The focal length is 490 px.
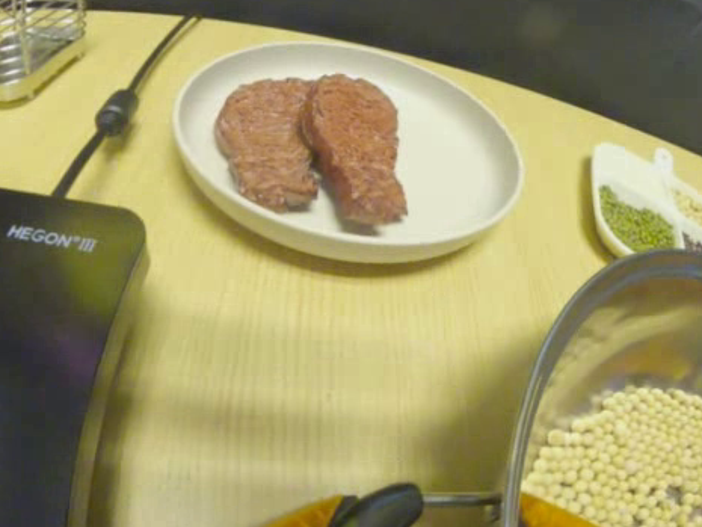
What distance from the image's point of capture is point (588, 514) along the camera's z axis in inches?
6.01

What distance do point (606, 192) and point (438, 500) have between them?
0.293 meters

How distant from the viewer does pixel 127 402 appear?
0.163 meters

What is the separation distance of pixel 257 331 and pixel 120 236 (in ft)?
0.242

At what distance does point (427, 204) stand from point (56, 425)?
8.75 inches

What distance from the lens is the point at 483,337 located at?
22.1 centimetres

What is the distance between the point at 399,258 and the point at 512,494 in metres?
0.137

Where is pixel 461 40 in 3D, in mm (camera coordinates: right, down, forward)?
(106, -266, 444)

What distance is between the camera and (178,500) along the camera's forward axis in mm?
142

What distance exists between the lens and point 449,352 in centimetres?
21.1

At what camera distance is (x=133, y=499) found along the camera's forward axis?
138 millimetres

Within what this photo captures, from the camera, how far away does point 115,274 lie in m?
0.144

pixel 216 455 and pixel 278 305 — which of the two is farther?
pixel 278 305

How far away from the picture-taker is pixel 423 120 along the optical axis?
328 mm

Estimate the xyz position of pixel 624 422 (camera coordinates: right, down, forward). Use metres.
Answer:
(0.126, 0.087, 0.190)

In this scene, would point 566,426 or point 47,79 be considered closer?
point 566,426

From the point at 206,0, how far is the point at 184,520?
1.619ft

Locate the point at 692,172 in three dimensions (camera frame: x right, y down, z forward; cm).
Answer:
(38.5, -12.2, 44.3)

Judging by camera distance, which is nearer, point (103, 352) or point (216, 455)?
point (103, 352)

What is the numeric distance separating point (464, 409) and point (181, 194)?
7.18 inches

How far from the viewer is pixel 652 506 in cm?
15.8

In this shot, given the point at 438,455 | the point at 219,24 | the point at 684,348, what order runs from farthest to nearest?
the point at 219,24 → the point at 684,348 → the point at 438,455

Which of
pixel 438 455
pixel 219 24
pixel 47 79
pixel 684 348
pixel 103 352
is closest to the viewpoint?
pixel 103 352
